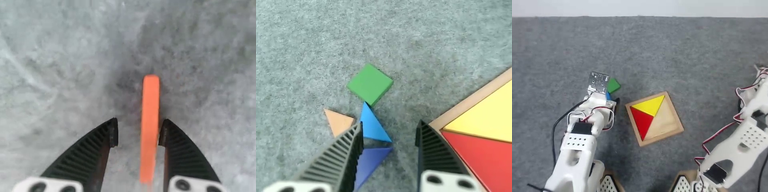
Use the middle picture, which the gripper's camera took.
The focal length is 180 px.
the small tan triangle @ column 337, row 121 to the light blue triangle @ column 372, row 126 straight line (centimeters): 3.1
Euclidean distance the surface at column 442, row 112 to the green square @ column 370, row 84 (centimeters): 7.0
the light blue triangle @ column 372, row 126 depth from viewpoint (centimeters): 15.8
